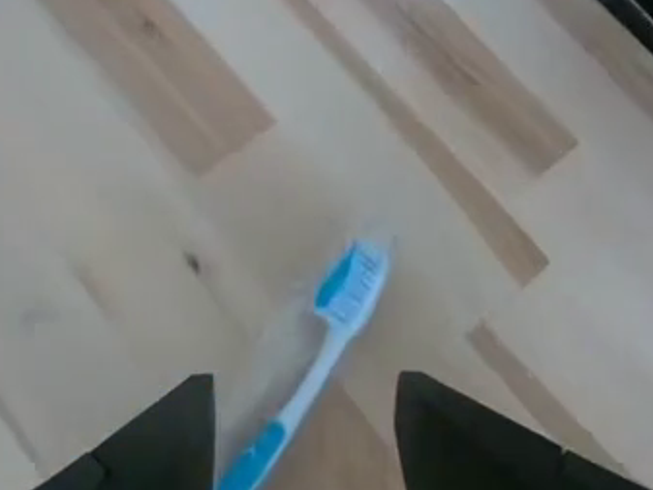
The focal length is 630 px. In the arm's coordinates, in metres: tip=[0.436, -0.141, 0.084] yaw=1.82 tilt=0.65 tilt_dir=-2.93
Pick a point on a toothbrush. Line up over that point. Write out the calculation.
Toothbrush: at (349, 293)
Where the gripper would land: (282, 438)
Offset right in the image ~ 0.022 m
Offset up in the image ~ 0.046 m
Image right, in the arm's axes = (cos(yaw), sin(yaw)) = (cos(1.82), sin(1.82)) = (-0.247, 0.969)
Image up, in the arm's axes = (-sin(yaw), cos(yaw)) = (-0.969, -0.247)
Move = offset right * image right + offset up * image up = 0.022 * (-0.247, 0.969) + 0.046 * (-0.969, -0.247) = (-0.050, 0.010) m
Goal = tip + move = (0.436, -0.141) + (-0.050, 0.010) = (0.386, -0.131) m
Distance to move = sqrt((-0.050)**2 + 0.010**2) = 0.051 m
Lined up before moving (within 0.02 m)? 0.051 >= 0.02, so no
